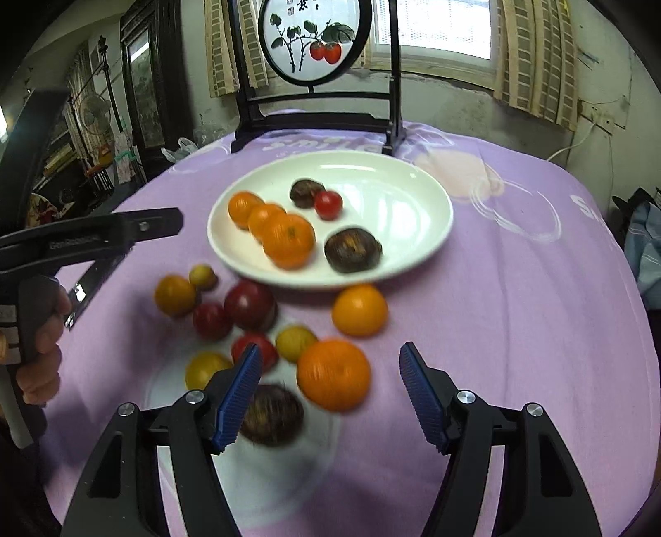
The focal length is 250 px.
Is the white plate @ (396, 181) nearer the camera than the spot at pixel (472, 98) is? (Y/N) Y
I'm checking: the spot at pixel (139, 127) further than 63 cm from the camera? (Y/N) Y
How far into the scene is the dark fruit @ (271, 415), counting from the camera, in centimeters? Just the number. 12.8
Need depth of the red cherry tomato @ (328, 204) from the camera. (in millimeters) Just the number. 251
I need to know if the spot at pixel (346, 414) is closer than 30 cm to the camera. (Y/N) Y
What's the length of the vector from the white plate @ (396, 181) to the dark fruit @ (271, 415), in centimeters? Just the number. 29.3
